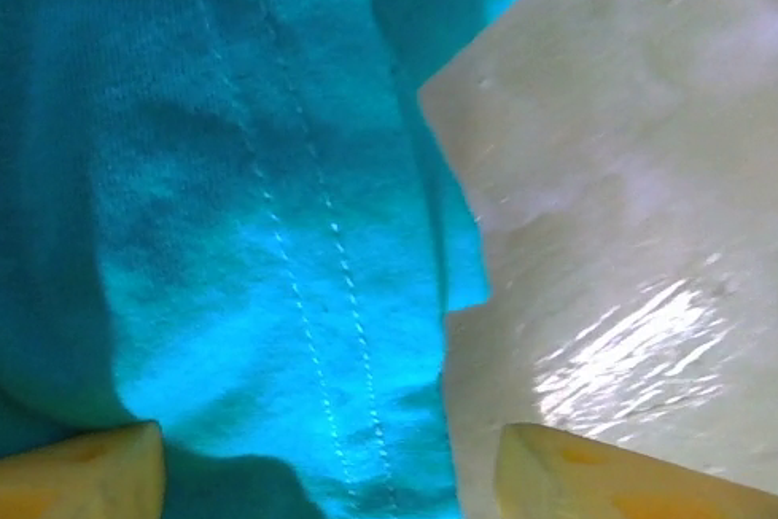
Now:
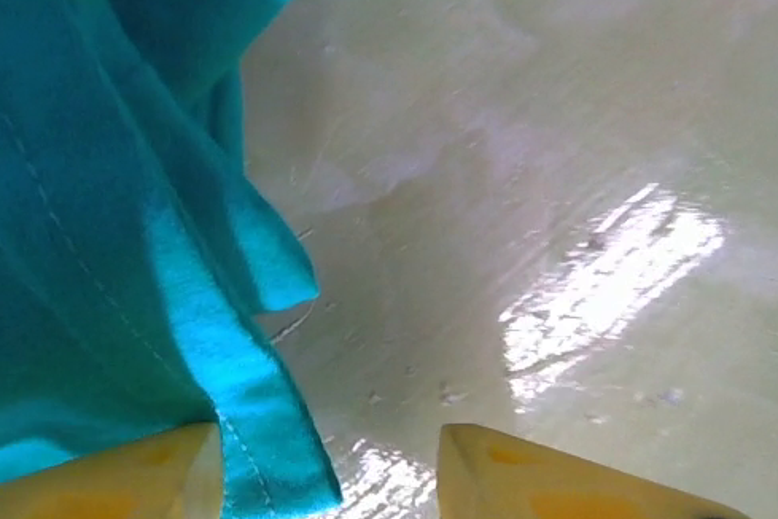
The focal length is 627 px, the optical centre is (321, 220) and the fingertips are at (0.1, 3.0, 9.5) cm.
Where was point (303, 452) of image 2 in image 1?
[440, 465]
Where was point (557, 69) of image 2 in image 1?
[696, 124]
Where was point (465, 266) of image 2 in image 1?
[595, 302]
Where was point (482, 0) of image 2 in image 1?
[632, 54]
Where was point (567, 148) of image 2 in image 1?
[700, 199]
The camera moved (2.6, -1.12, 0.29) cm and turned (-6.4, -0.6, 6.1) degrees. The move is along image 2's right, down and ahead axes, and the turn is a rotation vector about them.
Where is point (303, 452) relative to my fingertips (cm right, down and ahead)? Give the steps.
Match in image 1: (440, 465)
Lens distortion: small
With the camera's turn undone = (440, 465) rotated by (6.4, 0.6, -6.1) degrees = (463, 374)
Parallax in x = 463 - 303 = 160 px
Pixels from centre = 463 - 321 = 142 px
Depth = (focal length × move right - pixels from centre × move ahead) / parallax = (627 × 2.6 - 142 × 0.29) / 160 = (1630.2 - 41.18) / 160 = 1589.02 / 160 = 9.9 cm
Right of the camera = (x - centre x) × depth / focal length = (303 - 321) × 9.9 / 627 = -0.3 cm
Down from the camera = (y - centre y) × depth / focal length = (452 - 220) × 9.9 / 627 = 3.7 cm
Offset = (right, down, depth) - fingertips = (-0.3, 3.7, 9.9) - (0.1, 3.0, 9.5) = (-0.4, 0.7, 0.4) cm
Between the fingers? yes
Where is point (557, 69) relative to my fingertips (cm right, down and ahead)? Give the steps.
Match in image 1: (696, 124)
Lens distortion: small
With the camera's turn undone = (696, 124) rotated by (6.4, 0.6, -6.1) degrees = (699, 9)
Parallax in x = 699 - 557 = 142 px
Pixels from centre = 699 - 321 = 378 px
Depth = (focal length × move right - pixels from centre × move ahead) / parallax = (627 × 2.6 - 378 × 0.29) / 142 = (1630.2 - 109.62) / 142 = 1520.58 / 142 = 10.7 cm
Right of the camera = (x - centre x) × depth / focal length = (557 - 321) × 10.7 / 627 = 4.0 cm
Down from the camera = (y - centre y) × depth / focal length = (69 - 220) × 10.7 / 627 = -2.6 cm
Offset = (right, down, depth) - fingertips = (4.0, -2.6, 10.7) - (0.1, 3.0, 9.5) = (3.9, -5.6, 1.2) cm
Between the fingers? no
